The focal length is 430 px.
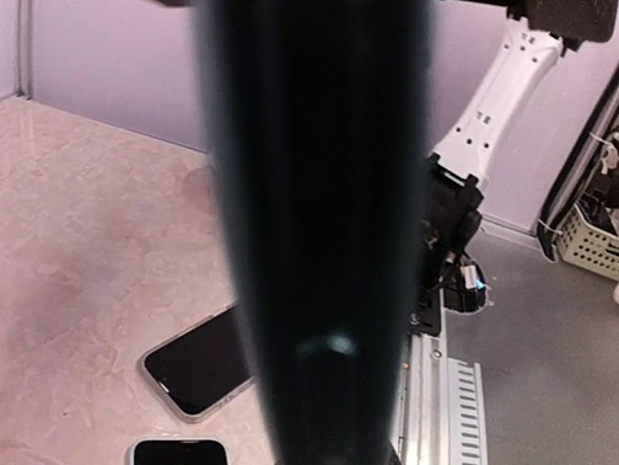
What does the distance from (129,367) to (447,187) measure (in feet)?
1.12

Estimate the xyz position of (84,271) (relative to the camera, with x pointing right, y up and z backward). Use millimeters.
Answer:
(-233, -41, -407)

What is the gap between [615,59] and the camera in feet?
1.66

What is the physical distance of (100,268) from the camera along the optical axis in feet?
1.36

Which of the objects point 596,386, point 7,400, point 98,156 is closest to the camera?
point 7,400

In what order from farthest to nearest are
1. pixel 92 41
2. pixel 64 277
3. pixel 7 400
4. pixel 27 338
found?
pixel 92 41
pixel 64 277
pixel 27 338
pixel 7 400

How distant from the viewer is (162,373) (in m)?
0.34

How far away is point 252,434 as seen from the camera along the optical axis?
32.1 cm

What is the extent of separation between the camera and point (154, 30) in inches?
24.60

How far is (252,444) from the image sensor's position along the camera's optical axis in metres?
0.31

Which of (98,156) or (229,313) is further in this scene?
(98,156)

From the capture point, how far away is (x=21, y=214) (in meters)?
0.44

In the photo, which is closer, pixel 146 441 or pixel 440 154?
pixel 146 441

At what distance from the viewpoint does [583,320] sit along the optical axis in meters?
0.53

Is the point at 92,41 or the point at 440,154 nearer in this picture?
the point at 440,154

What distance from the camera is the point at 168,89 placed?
68.0 centimetres

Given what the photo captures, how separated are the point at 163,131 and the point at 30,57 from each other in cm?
34.0

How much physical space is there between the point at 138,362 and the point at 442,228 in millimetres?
315

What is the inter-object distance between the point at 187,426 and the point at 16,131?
0.55m

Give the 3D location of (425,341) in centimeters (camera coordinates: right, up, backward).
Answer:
(12.3, -11.6, -44.2)

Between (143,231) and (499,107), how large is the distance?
40.8 centimetres

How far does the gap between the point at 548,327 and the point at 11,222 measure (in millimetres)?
680

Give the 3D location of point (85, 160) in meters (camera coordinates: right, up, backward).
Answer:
(-0.319, 0.100, -0.555)
